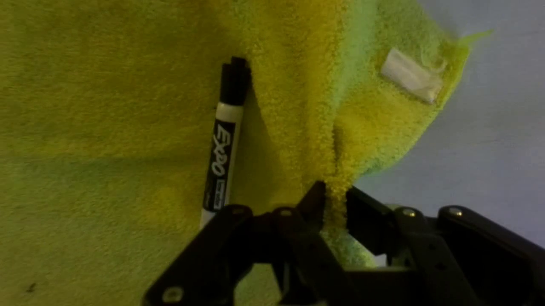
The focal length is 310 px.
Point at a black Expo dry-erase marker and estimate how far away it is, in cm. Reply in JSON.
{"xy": [235, 72], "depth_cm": 19.5}
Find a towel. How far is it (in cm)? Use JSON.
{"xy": [110, 63], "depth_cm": 20.9}
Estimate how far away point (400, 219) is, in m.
0.11
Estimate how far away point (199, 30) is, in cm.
20.1
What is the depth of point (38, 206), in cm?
24.4
